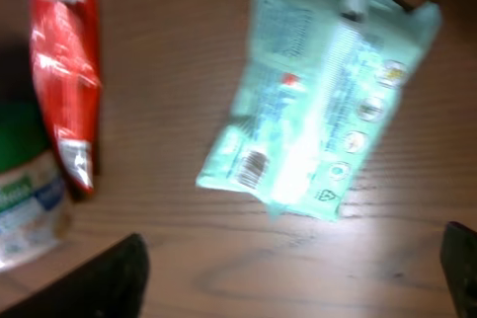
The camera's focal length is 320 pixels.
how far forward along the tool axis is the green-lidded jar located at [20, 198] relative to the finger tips Around 7.3 cm.
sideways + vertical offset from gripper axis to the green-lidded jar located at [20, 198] 14.7 cm left and 3.1 cm down.
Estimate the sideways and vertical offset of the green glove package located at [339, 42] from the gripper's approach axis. 2.2 cm right and 5.2 cm up.
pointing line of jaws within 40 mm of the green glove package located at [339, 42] Nope.
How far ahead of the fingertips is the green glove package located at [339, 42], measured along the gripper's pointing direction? Around 6.6 cm.
